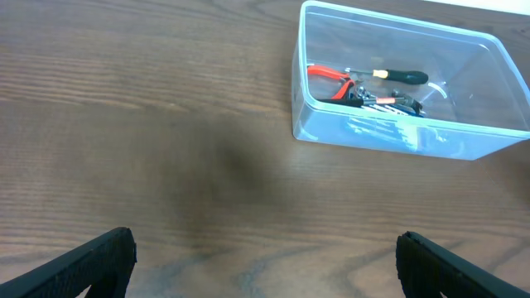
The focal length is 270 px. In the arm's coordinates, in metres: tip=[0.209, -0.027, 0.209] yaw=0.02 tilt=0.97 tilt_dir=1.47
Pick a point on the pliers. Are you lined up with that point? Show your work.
Pliers: at (315, 69)
Going straight down, the gripper lands at: (229, 279)
Gap right in the picture ~ 0.115 m
Gap up in the picture ~ 0.304 m
Picture right, in the arm's axes = (cos(yaw), sin(yaw)) = (cos(0.02), sin(0.02)) = (1.000, 0.020)
Picture up, in the arm's axes = (-sin(yaw), cos(yaw)) = (-0.020, 1.000)
Move = gap right * picture right + gap up * picture up = 0.115 * (1.000, 0.020) + 0.304 * (-0.020, 1.000) = (0.109, 0.306) m
Target = tip + move = (0.209, -0.027) + (0.109, 0.306) = (0.318, 0.279) m
Distance to move = sqrt(0.109**2 + 0.306**2) = 0.325 m
Lined up (within 0.02 m)? 0.325 >= 0.02, so no
